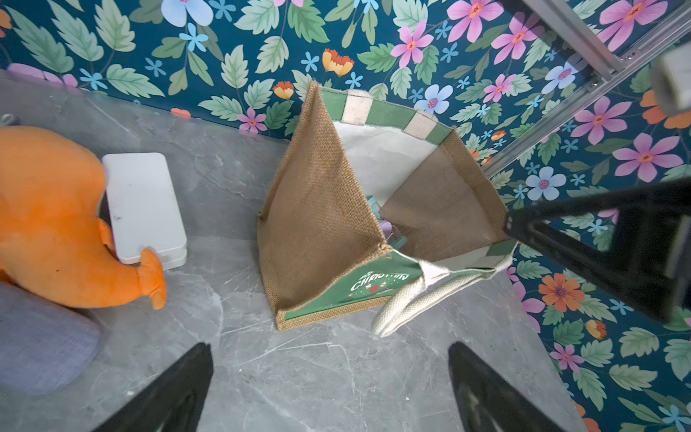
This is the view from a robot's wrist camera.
the orange plush toy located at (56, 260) lateral position vs fingertips (centimeters; count left as positive): +26.1
forward end effector travel left to the orange plush toy (centimeters): 12.3
